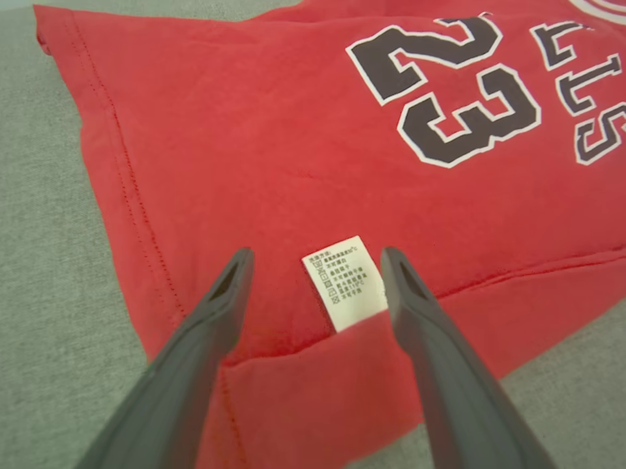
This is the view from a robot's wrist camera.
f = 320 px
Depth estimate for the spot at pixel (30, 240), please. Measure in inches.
Measured from the camera, the spot at pixel (30, 240) is 5.3 in away.
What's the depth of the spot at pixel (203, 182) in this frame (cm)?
From the viewpoint of this photo, the spot at pixel (203, 182) is 14.9 cm away.
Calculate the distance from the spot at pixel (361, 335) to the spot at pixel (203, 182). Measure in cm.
The spot at pixel (203, 182) lies at a distance from the spot at pixel (361, 335) of about 9.8 cm.
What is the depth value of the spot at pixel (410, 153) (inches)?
The distance between the lens and the spot at pixel (410, 153) is 6.4 in.
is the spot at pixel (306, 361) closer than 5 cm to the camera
no
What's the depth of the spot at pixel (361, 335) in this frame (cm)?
The distance between the lens and the spot at pixel (361, 335) is 11.8 cm.
